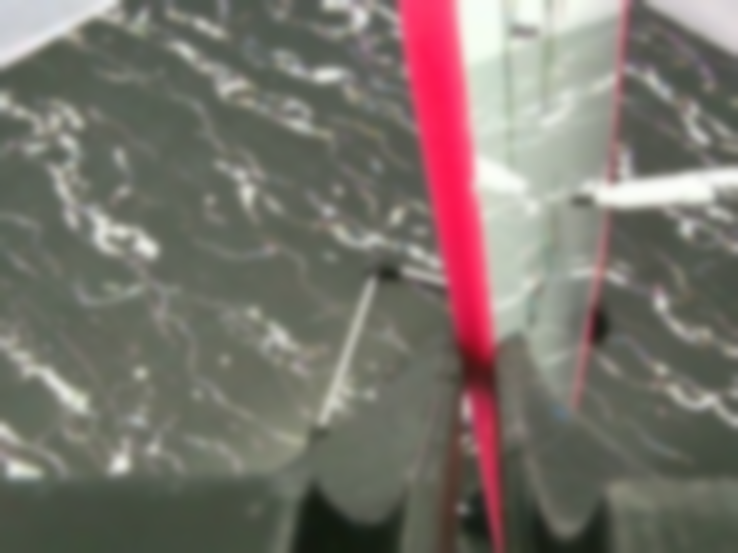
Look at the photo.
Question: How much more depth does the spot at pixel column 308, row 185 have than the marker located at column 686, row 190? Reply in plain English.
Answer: I'd say 357 mm.

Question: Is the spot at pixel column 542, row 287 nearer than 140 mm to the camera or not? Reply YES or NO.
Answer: NO

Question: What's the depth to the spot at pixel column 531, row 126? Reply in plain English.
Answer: Around 141 mm.

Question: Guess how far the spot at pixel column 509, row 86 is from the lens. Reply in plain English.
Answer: It's about 119 mm away.

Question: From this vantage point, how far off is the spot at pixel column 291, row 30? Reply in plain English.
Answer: 655 mm from the camera.

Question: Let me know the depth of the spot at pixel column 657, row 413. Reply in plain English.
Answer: The camera is 492 mm from the spot at pixel column 657, row 413.

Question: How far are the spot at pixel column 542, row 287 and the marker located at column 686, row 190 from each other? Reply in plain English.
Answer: It comes to 60 mm.

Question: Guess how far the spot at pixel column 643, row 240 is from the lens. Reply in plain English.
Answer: The spot at pixel column 643, row 240 sits about 569 mm away.

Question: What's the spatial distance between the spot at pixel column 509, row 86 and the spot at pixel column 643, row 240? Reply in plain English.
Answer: I'd say 490 mm.

